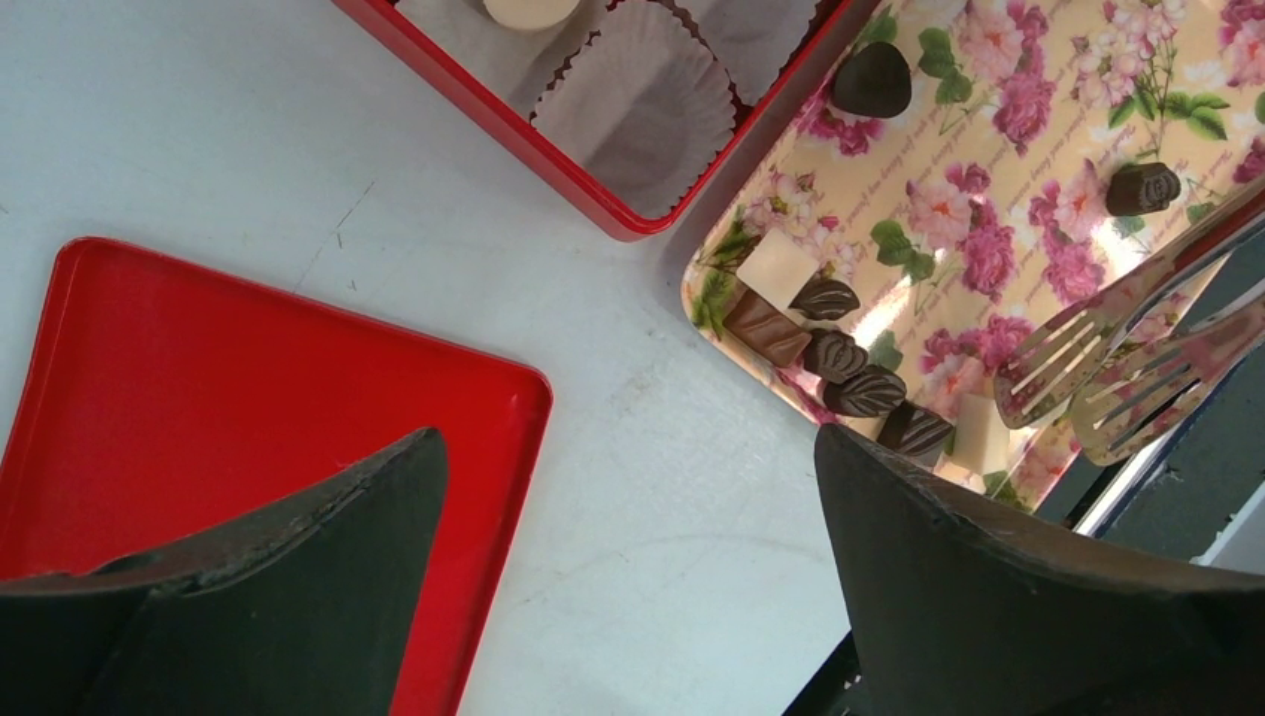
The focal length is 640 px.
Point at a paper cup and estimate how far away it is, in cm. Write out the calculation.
Position in the image: (634, 112)
Endpoints: (580, 50), (710, 160)
Size in pixels = √((710 - 580)² + (160 - 50)²) = 170 px
Physical size ≈ 7.0 cm
Depth = focal length · physical size / size in pixels = 640 · 7.0 / 170 = 26.4 cm
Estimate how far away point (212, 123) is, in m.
0.257
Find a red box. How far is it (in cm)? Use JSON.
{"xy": [419, 55], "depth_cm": 22.7}
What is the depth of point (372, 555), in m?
0.105
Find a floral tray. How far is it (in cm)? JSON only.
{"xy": [937, 200], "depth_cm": 29.9}
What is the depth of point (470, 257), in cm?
27.7
